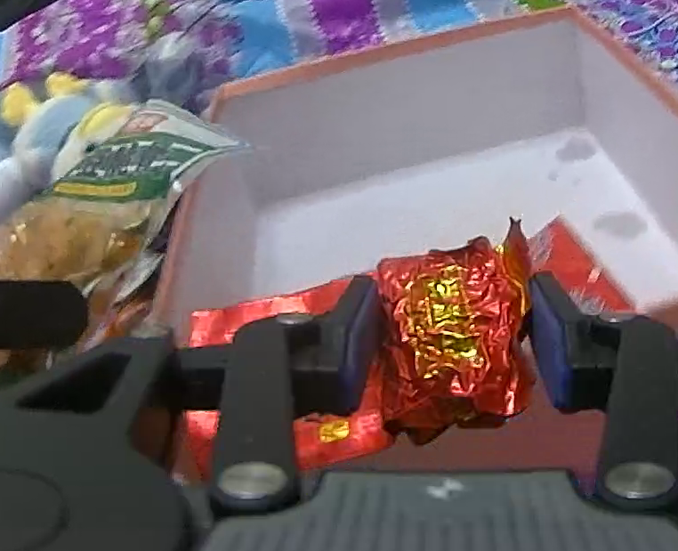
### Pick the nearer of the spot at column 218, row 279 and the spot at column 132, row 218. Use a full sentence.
Comparing the spot at column 218, row 279 and the spot at column 132, row 218, the smaller distance from the camera belongs to the spot at column 132, row 218.

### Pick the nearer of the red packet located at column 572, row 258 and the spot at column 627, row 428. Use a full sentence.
Of the red packet located at column 572, row 258 and the spot at column 627, row 428, the one in front from the camera's view is the spot at column 627, row 428.

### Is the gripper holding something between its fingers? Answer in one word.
Yes

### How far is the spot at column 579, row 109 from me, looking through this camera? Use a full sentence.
The distance between the camera and the spot at column 579, row 109 comes out to 0.541 meters.

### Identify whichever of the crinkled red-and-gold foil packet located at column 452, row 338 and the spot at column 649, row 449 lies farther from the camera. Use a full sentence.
Between the crinkled red-and-gold foil packet located at column 452, row 338 and the spot at column 649, row 449, the more distant from the lens is the crinkled red-and-gold foil packet located at column 452, row 338.

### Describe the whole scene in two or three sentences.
A black gripper holds a crinkled red and gold foil packet over an open box with a pale interior, with more red packaging around it. To the left are a clear and green plastic package and some soft-looking blue and yellow items. Colourful patterned fabric in purple, blue and white lies behind the box.

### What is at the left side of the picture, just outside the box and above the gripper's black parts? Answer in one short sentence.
It is a partly clear plastic package with a green label and brownish-orange contents.

